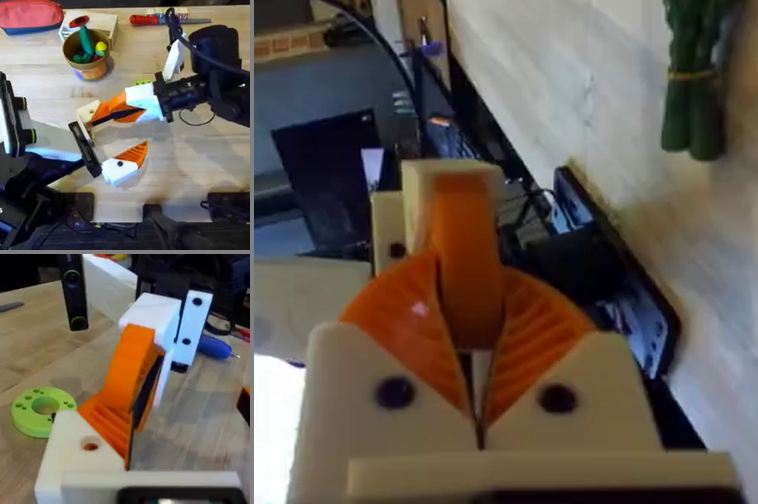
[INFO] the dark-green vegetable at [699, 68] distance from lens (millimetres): 271
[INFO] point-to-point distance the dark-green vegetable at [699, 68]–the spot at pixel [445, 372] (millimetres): 203
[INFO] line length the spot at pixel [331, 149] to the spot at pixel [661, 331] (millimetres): 1816
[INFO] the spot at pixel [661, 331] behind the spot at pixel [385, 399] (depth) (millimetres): 255
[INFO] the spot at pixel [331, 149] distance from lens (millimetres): 1991
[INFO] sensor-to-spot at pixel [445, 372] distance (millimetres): 152
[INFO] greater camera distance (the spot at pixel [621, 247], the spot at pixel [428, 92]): spot at pixel [428, 92]
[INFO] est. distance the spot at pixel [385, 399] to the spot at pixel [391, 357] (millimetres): 15
